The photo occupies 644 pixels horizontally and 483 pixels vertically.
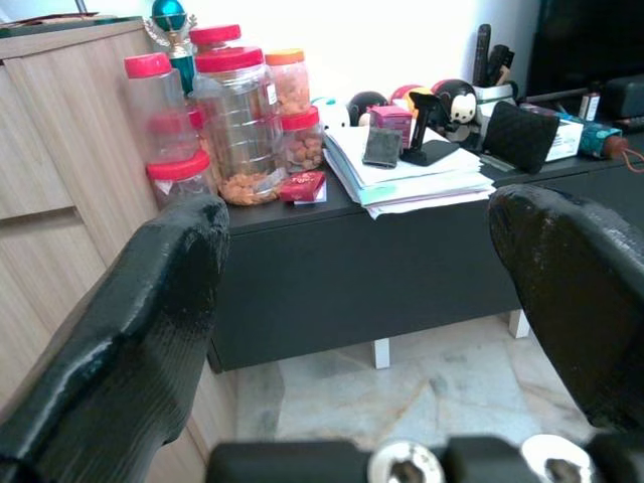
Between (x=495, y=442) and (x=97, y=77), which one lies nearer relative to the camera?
(x=495, y=442)

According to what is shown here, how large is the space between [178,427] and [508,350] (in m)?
1.163

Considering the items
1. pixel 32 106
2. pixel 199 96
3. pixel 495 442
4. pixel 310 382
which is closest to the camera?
pixel 495 442

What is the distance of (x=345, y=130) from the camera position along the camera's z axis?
869 millimetres

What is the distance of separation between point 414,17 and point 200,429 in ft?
3.148

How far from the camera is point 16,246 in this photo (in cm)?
46.5

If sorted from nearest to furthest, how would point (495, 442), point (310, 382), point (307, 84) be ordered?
point (495, 442) → point (307, 84) → point (310, 382)

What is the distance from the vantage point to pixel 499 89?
38.93 inches

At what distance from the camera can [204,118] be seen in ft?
2.341

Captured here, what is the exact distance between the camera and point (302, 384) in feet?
3.447

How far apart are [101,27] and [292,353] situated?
64.8 centimetres

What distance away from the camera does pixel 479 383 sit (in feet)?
3.300

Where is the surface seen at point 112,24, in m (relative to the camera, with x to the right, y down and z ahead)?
(-0.330, -0.337, 0.651)

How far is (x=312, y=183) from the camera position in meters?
0.744

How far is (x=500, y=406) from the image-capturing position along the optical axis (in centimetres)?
94.8

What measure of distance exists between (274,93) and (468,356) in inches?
32.28

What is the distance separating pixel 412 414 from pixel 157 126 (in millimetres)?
815

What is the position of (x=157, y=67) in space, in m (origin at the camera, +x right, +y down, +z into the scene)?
(-0.242, -0.252, 0.610)

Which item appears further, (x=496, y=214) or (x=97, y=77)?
(x=97, y=77)

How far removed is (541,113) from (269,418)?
872mm

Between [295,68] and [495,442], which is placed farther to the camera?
[295,68]

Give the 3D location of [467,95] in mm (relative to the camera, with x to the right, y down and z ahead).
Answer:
(342, -330, 950)

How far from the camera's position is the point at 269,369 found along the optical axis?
1101 mm
